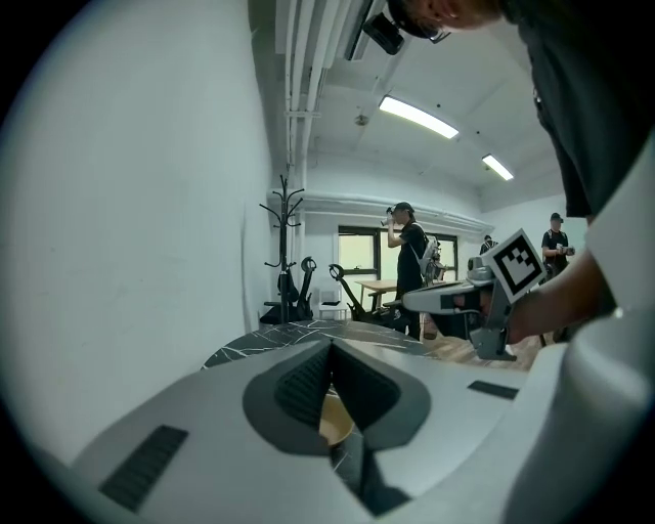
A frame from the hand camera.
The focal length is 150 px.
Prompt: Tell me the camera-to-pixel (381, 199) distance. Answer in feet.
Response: 7.4

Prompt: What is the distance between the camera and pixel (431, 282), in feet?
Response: 4.6

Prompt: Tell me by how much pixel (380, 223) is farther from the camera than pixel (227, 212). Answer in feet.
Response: 7.2

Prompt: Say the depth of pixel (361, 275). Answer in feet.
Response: 10.0

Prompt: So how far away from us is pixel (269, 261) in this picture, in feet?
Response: 7.6

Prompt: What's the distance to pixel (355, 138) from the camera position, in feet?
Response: 7.9

